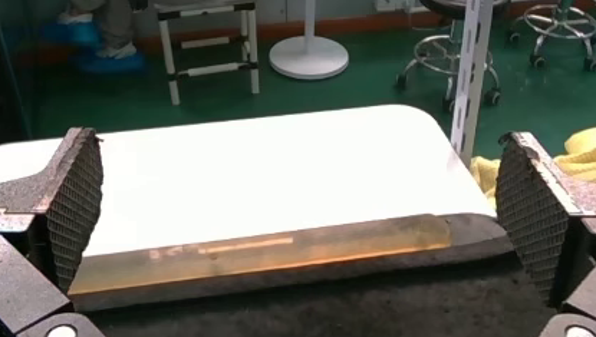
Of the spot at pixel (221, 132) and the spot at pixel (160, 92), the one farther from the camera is the spot at pixel (160, 92).
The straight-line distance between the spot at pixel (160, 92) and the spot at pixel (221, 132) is 1.75 metres.
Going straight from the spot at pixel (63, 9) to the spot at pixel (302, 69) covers 1.01 metres.
